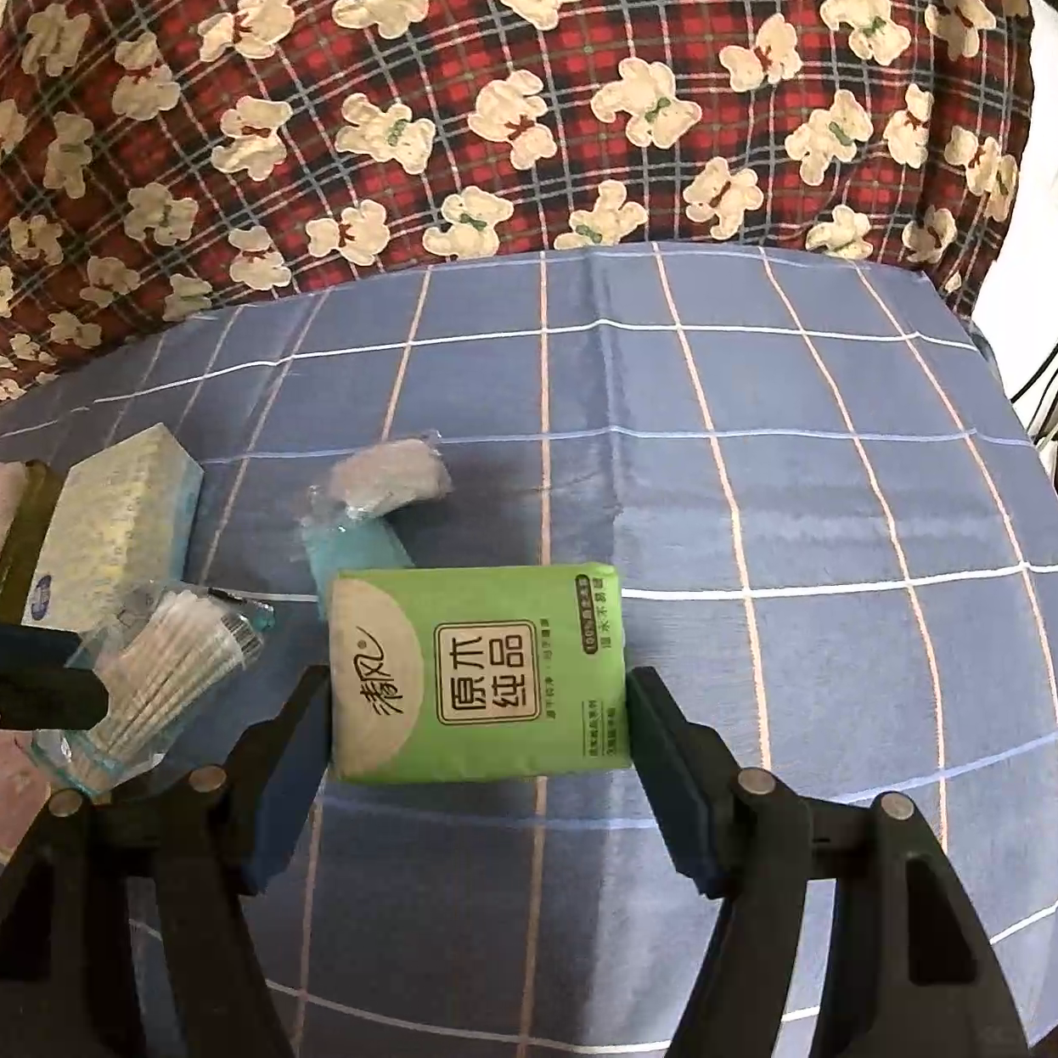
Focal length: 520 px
the green tissue pack breadth (cm): 6.4
nearest pick (the green tissue pack, the blue checked bedsheet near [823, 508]): green tissue pack
3D distance between the blue checked bedsheet near [823, 508] and the green tissue pack near [460, 672] (cm): 20.9
